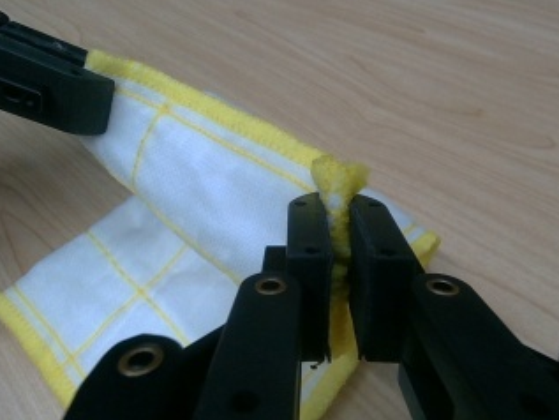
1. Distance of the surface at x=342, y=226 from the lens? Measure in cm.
About 9.4 centimetres.
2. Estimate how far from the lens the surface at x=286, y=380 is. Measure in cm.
It's about 5.1 centimetres away.
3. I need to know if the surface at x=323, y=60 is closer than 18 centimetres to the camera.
No
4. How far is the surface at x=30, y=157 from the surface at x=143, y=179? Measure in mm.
163 millimetres
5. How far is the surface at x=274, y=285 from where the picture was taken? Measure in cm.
Depth: 7.1 centimetres.
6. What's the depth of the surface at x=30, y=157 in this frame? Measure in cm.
24.0 centimetres, roughly.
